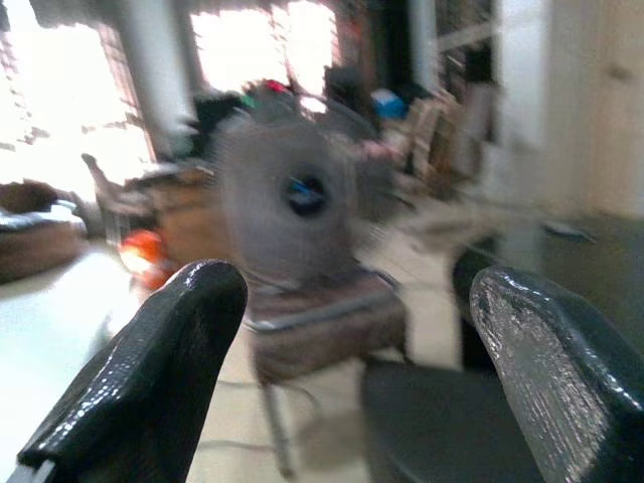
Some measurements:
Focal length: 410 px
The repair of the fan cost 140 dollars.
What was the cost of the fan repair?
The fan repair cost 140 dollars.
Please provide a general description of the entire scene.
The photo shows a blurry, cluttered indoor room with bright windows in the background. A fan stands on or behind a chair near the centre, with various items piled up further back. Two gripper fingers extend into the view from the lower part of the frame.
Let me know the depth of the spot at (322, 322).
95.9 cm.
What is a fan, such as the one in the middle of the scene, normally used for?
Circulating air to cool people
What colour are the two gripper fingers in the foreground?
Black
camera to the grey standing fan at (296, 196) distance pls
93.3 cm.
